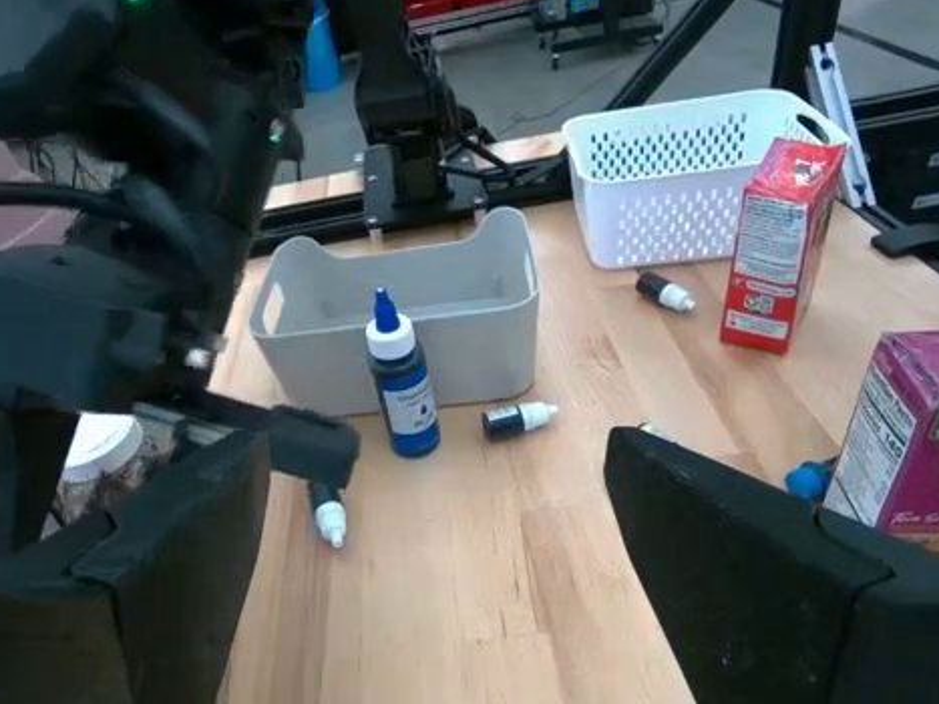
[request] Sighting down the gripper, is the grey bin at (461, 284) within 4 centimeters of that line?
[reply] Nope.
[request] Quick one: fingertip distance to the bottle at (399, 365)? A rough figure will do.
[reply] 27 centimeters.
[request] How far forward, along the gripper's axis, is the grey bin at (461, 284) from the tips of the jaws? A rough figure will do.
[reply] 40 centimeters.
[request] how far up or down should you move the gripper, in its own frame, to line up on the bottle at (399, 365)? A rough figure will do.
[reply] Down: 8 centimeters.
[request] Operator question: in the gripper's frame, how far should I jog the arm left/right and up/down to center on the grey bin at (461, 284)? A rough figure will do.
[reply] Right: 5 centimeters and down: 7 centimeters.
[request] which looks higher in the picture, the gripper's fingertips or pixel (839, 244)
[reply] Pixel (839, 244).
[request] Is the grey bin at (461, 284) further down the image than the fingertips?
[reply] Nope.
